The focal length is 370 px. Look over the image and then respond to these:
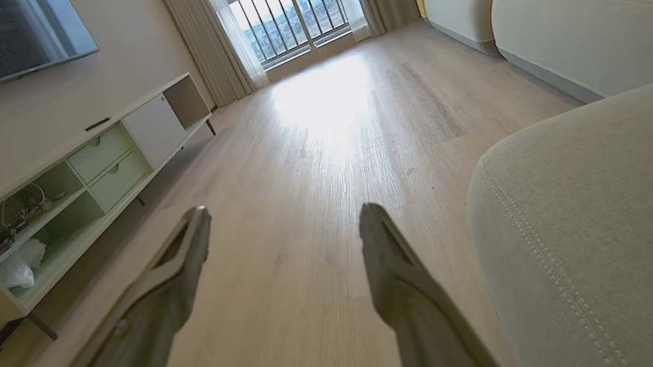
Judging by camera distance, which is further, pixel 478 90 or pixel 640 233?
pixel 478 90

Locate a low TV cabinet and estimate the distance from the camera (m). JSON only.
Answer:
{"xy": [48, 200], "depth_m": 1.326}

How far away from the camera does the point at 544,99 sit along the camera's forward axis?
48.27 inches

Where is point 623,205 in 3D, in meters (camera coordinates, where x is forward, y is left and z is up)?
(0.343, -0.248, -0.018)

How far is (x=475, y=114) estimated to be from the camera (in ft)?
4.30

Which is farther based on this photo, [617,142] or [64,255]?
[64,255]

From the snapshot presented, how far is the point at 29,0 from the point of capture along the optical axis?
1.66m

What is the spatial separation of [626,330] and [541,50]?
1084mm

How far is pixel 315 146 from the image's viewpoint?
1.66m

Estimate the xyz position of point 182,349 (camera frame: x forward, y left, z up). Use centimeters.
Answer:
(90.9, 35.3, -40.7)

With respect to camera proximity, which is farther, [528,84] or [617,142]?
[528,84]

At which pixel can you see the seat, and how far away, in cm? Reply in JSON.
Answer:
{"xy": [630, 216], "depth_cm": 33.1}

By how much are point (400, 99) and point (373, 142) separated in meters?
0.39

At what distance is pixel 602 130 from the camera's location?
1.413 ft

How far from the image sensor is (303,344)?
2.597 feet

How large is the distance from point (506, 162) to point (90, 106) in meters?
2.20

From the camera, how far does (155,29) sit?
2890 millimetres

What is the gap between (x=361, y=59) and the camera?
272.1 centimetres

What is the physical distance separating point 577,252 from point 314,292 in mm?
640
